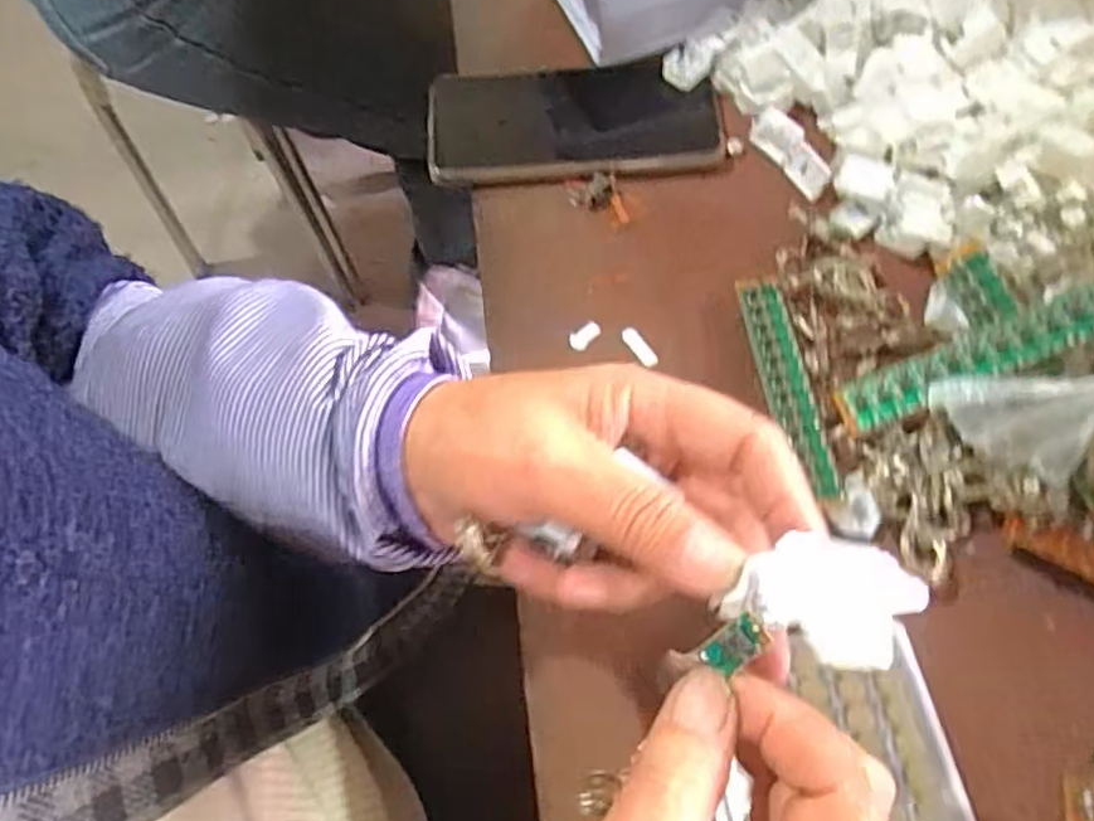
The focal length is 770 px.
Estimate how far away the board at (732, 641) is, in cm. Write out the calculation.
Edges: (706, 667), (757, 620)
Physical size ≈ 1.8 cm
Apparent size = √((757 - 706)² + (667 - 620)²) = 69 px
Depth = focal length · physical size / apparent size = 770 · 1.8 / 69 = 20.1 cm
